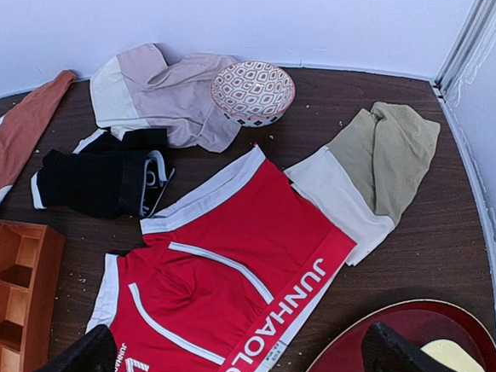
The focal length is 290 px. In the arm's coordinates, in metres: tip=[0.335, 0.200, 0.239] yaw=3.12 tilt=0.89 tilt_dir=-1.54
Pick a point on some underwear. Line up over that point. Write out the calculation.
Underwear: pixel (203, 307)
Going straight down, the gripper lands at: (252, 334)
Gap right in the image ≈ -0.053 m
Gap up in the image ≈ 0.031 m
Image right, in the arm's axes = (cos(yaw), sin(yaw)) = (cos(3.12), sin(3.12)) = (-1.000, 0.022)
Image up, in the arm's axes = (-sin(yaw), cos(yaw)) = (-0.022, -1.000)
Move = gap right × image right + gap up × image up = -0.053 × (-1.000, 0.022) + 0.031 × (-0.022, -1.000) = (0.052, -0.032) m
Target = tip + move = (0.335, 0.200) + (0.052, -0.032) = (0.387, 0.168) m
Distance to move = √(0.052² + (-0.032)²) = 0.061 m
Already lined up (within 0.02 m)? 0.061 ≥ 0.02, so no
